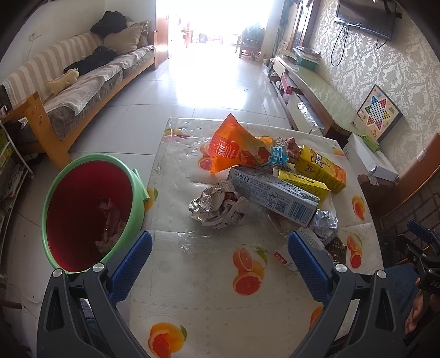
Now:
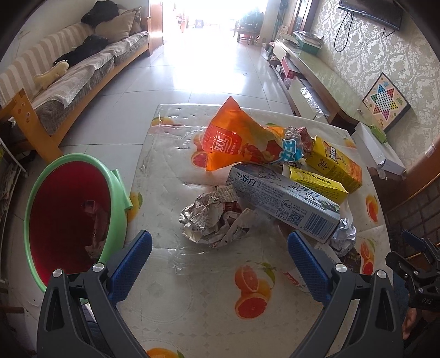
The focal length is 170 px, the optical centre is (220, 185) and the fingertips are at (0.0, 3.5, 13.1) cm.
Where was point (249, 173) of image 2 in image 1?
[244, 172]
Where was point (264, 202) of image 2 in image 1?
[256, 195]
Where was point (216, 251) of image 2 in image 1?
[217, 235]
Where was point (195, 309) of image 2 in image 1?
[199, 284]
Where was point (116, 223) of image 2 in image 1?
[136, 211]
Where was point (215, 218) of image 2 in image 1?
[218, 204]
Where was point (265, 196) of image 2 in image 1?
[256, 189]
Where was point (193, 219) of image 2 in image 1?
[201, 204]
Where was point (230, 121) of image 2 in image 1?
[229, 133]
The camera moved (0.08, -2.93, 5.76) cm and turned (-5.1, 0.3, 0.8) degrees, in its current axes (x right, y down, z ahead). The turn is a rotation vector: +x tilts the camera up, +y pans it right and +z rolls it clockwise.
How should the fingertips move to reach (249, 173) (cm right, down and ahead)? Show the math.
Match in image 1: (244, 172)
Lens distortion: small
Without the rotation = (244, 172) rotated by (5.1, -0.3, -0.8) degrees = (243, 156)
Disparity in y = 156 - 173 = -17 px
Pixels from centre = 156 - 185 = -29 px
Depth = (focal length · move down - pixels from centre · move ahead) / disparity = (170 · (-2.93) - (-29) · 5.76) / (-17) = (-498.1 - (-167.04)) / (-17) = -331.06 / (-17) = 19.5 cm
Right of the camera = (x - centre x) · depth / focal length = (249 - 220) · 19.5 / 170 = 3.3 cm
Down from the camera = (y - centre y) · depth / focal length = (173 - 185) · 19.5 / 170 = -1.4 cm
Offset = (right, down, depth) - fingertips = (3.3, -1.4, 19.5) - (0.0, 3.5, 13.1) = (3.3, -4.9, 6.4) cm
Would the fingertips close on that exact spot? no
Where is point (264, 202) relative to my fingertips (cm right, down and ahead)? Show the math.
Match in image 1: (256, 195)
Lens distortion: small
Without the rotation = (256, 195) rotated by (5.1, -0.3, -0.8) degrees = (255, 179)
Disparity in y = 179 - 202 = -23 px
Pixels from centre = 179 - 185 = -6 px
Depth = (focal length · move down - pixels from centre · move ahead) / disparity = (170 · (-2.93) - (-6) · 5.76) / (-23) = (-498.1 - (-34.56)) / (-23) = -463.54 / (-23) = 20.2 cm
Right of the camera ≈ 5.4 cm
Down from the camera ≈ 2.1 cm
Offset = (right, down, depth) - fingertips = (5.4, 2.1, 20.2) - (0.0, 3.5, 13.1) = (5.4, -1.4, 7.1) cm
Would the fingertips close on that exact spot? no
